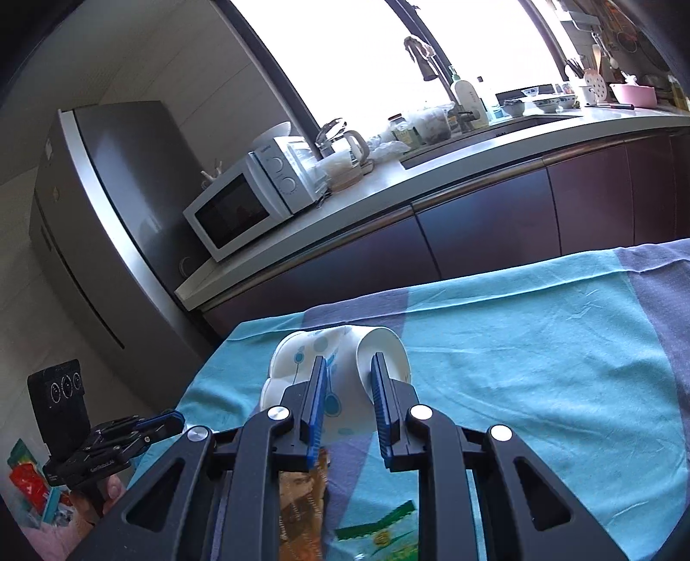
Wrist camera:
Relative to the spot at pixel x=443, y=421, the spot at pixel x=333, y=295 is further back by 60.0 cm.
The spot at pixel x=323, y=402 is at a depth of 9.6 cm.
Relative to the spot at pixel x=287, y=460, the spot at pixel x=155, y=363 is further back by 79.2 cm.
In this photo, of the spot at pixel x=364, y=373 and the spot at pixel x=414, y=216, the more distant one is the spot at pixel x=414, y=216.
